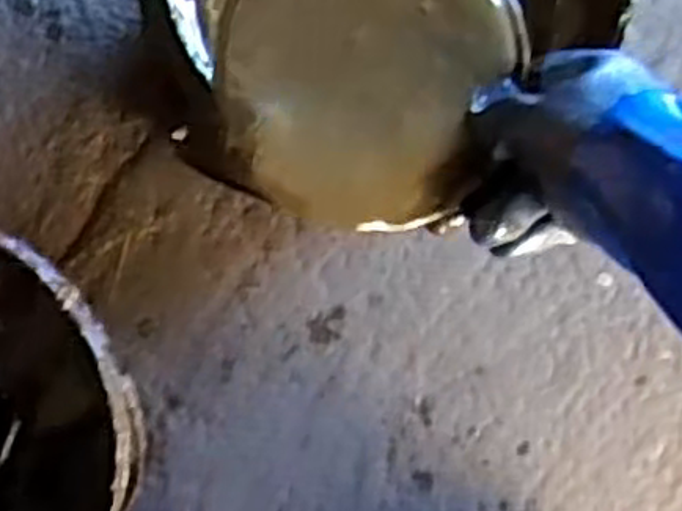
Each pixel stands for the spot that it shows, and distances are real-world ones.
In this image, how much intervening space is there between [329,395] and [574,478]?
10.81 inches

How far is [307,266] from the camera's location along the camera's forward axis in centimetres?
103.6

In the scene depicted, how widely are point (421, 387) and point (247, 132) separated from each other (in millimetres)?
627

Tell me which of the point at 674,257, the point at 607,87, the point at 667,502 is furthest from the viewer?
the point at 667,502

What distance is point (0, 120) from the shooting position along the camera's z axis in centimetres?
99.0

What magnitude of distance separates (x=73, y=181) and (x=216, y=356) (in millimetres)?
220

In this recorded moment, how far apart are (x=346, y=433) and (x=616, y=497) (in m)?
0.30

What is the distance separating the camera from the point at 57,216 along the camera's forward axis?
993mm

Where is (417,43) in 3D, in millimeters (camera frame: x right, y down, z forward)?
(34, -98, 489)

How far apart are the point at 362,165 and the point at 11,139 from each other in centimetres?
60.1

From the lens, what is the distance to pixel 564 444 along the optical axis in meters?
1.10

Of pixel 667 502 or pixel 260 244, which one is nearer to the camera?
pixel 260 244

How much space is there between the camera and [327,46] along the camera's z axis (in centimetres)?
48.1

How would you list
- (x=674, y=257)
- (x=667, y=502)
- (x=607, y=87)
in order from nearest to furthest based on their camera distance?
1. (x=674, y=257)
2. (x=607, y=87)
3. (x=667, y=502)

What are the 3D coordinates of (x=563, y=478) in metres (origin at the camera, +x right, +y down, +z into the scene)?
(0.226, 0.229, 1.108)

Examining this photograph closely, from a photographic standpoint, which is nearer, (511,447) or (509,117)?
(509,117)

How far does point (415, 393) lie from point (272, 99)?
62.9 centimetres

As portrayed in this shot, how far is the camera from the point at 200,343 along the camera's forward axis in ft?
3.34

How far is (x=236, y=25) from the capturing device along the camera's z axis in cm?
47.7

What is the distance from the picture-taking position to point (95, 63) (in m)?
1.01

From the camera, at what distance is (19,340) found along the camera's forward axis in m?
0.80

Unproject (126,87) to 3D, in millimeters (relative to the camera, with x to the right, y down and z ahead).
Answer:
(-211, -165, 1015)

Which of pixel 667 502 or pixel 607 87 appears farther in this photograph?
pixel 667 502
